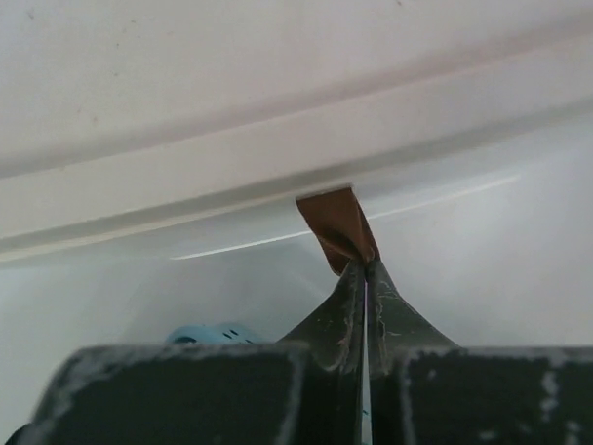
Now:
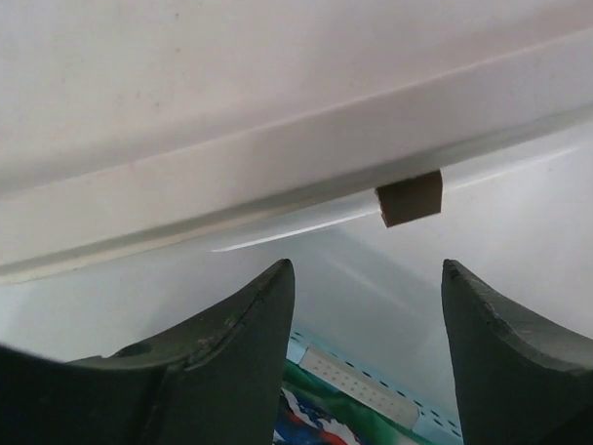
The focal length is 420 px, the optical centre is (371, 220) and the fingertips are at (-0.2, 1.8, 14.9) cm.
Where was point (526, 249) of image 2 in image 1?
[484, 273]
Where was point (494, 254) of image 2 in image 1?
[454, 277]
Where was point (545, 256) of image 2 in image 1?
[503, 279]
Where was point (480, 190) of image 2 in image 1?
[440, 216]
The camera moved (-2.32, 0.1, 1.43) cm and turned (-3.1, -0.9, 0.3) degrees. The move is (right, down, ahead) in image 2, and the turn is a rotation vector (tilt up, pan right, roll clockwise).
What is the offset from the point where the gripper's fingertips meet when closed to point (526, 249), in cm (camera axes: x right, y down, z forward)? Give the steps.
In image 1: (484, 273)
Lens distortion: small
With the camera's turn undone = (484, 273) rotated by (3.1, 0.9, -0.3) degrees = (491, 250)
Shift in x = 491 − 526 = -35 px
Pixels from centre = 491 − 371 = 120 px
Depth = (focal length × move right − pixels from centre × move ahead) / shift = (420 × (-2.32) − 120 × 1.43) / (-35) = (-974.4 − 171.6) / (-35) = -1146 / (-35) = 32.7 cm
Right of the camera = (x − centre x) × depth / focal length = (526 − 371) × 32.7 / 420 = 12.1 cm
Down from the camera = (y − centre y) × depth / focal length = (249 − 220) × 32.7 / 420 = 2.3 cm
From the fingertips = (right, down, depth) − fingertips = (12.1, 2.3, 32.7) − (-0.2, 1.8, 14.9) = (12.3, 0.5, 17.8) cm
Between the fingers? no
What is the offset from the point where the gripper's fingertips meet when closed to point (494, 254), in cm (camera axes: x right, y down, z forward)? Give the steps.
In image 1: (454, 277)
Lens distortion: small
With the camera's turn undone = (454, 277) rotated by (3.1, 0.9, -0.3) degrees = (461, 254)
Shift in x = 461 − 494 = -33 px
Pixels from centre = 461 − 371 = 90 px
Depth = (focal length × move right − pixels from centre × move ahead) / shift = (420 × (-2.32) − 90 × 1.43) / (-33) = (-974.4 − 128.7) / (-33) = -1103.1 / (-33) = 33.4 cm
Right of the camera = (x − centre x) × depth / focal length = (494 − 371) × 33.4 / 420 = 9.8 cm
Down from the camera = (y − centre y) × depth / focal length = (254 − 220) × 33.4 / 420 = 2.7 cm
From the fingertips = (right, down, depth) − fingertips = (9.8, 2.7, 33.4) − (-0.2, 1.8, 14.9) = (10.0, 0.9, 18.5) cm
Between the fingers? no
